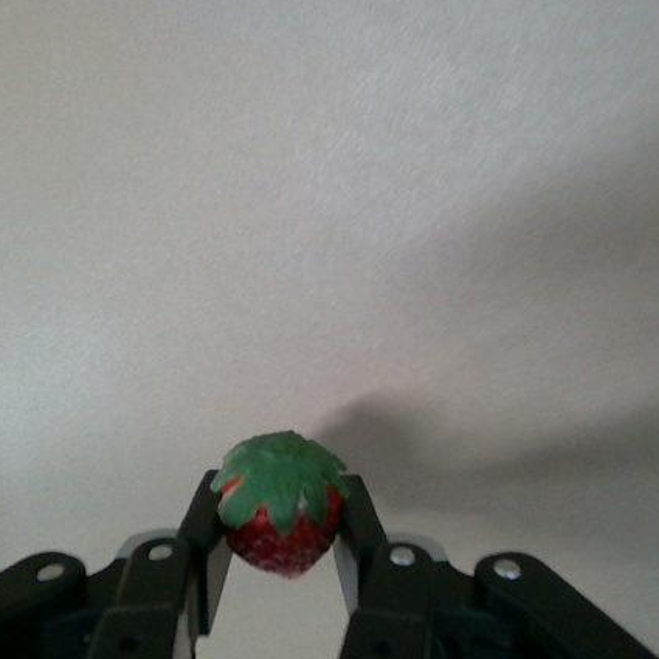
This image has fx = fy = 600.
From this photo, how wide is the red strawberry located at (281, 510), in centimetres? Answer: 3.1
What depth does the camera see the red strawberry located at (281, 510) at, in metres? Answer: 0.134
